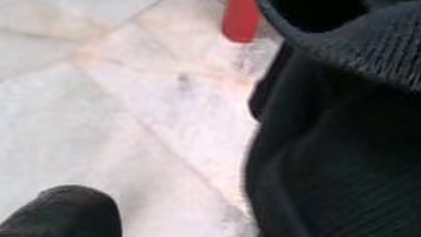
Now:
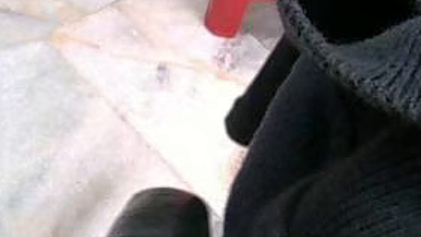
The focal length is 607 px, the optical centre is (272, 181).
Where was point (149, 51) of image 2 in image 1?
[169, 63]
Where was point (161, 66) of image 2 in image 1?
[182, 76]
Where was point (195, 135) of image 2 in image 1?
[220, 141]
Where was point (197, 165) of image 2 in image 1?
[223, 170]
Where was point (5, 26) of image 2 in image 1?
[31, 50]
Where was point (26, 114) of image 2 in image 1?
[56, 133]
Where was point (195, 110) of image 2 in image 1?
[218, 116]
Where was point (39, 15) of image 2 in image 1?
[62, 37]
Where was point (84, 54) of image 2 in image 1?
[108, 71]
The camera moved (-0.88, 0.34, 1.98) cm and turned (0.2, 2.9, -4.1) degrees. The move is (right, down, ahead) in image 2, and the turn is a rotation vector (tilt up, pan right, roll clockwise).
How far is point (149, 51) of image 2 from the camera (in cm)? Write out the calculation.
Match in image 1: (169, 63)
Lens distortion: small
With the camera's turn undone = (169, 63) rotated by (-0.2, -2.9, 4.1) degrees = (146, 56)
Shift in y = 56 − 51 = 5 px, too small to triangulate
Estimated depth ≈ 106.8 cm
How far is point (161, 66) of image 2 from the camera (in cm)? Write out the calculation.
Match in image 1: (182, 76)
Lens distortion: small
With the camera's turn undone = (182, 76) rotated by (-0.2, -2.9, 4.1) degrees = (158, 70)
Shift in y = 70 − 66 = 4 px, too small to triangulate
Estimated depth ≈ 105.7 cm
